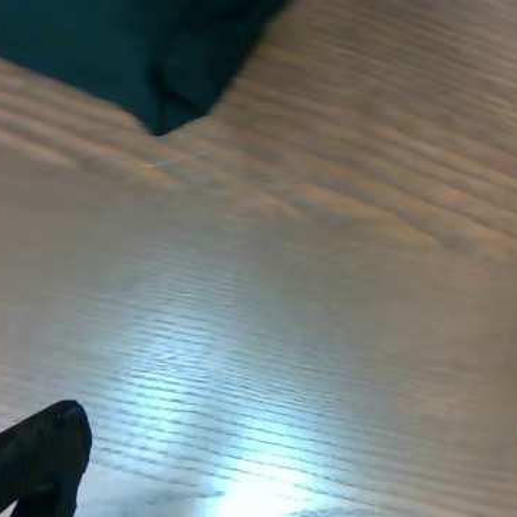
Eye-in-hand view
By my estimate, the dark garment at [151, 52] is 22 centimetres from the camera.
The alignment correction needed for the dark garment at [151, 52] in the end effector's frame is 7 centimetres to the left and 6 centimetres up.
